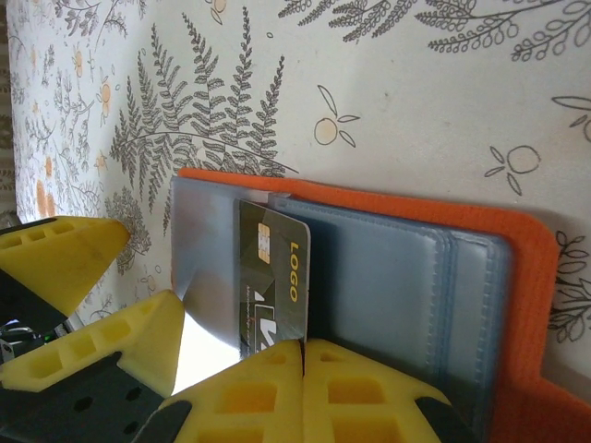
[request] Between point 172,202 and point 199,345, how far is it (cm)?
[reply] Looks like 7 cm.
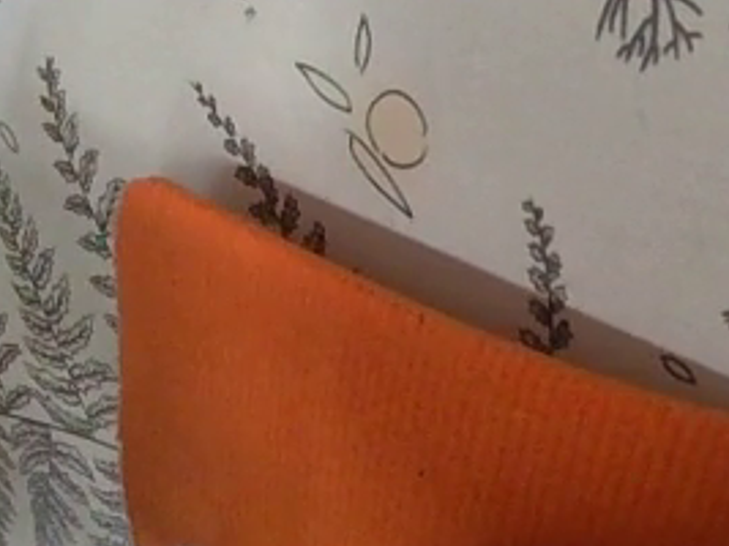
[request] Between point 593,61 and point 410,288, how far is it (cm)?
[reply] Looks like 3 cm.
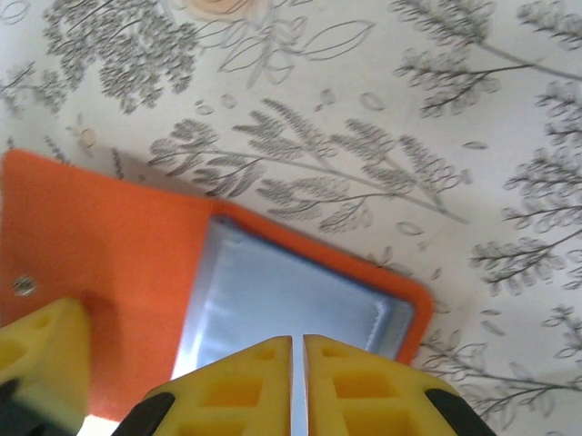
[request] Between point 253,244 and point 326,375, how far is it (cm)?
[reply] Looks like 5 cm.
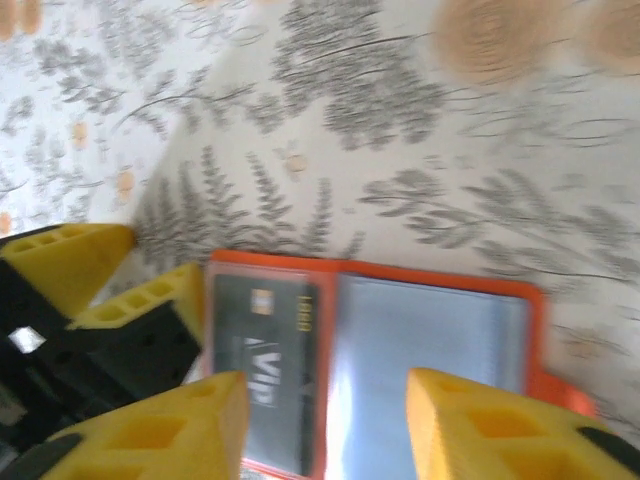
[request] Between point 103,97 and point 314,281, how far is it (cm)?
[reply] Looks like 19 cm.
